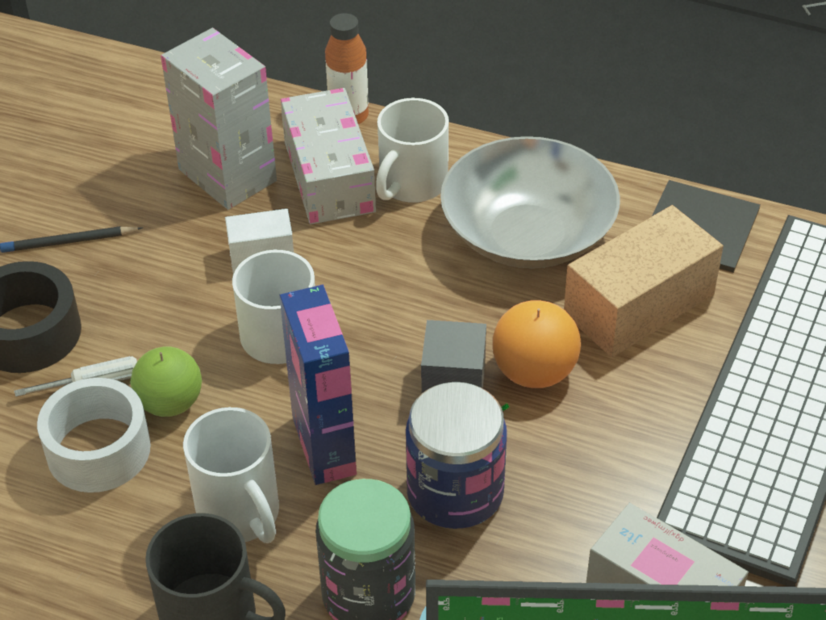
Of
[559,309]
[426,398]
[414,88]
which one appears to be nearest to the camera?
[426,398]

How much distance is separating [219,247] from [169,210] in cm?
8.0

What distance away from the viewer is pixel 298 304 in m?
1.364

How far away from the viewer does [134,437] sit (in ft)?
4.677

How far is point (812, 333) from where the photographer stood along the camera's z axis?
5.054ft

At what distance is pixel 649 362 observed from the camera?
5.053ft

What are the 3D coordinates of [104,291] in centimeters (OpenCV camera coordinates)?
(-31.2, -1.9, 161.3)

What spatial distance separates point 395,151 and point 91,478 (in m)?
0.467

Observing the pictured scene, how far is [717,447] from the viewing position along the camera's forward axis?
1451mm

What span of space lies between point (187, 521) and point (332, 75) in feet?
1.987

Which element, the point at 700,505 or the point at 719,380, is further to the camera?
the point at 719,380

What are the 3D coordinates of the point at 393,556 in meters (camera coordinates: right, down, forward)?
(-0.016, 0.197, 1.273)

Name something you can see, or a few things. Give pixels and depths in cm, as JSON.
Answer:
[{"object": "box", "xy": [220, 117], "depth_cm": 160.0}]

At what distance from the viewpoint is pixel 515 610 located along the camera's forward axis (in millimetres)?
1137

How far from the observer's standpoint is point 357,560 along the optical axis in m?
1.264

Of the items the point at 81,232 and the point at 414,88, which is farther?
the point at 414,88

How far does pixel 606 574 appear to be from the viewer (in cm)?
131.6

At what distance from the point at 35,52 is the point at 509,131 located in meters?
1.019
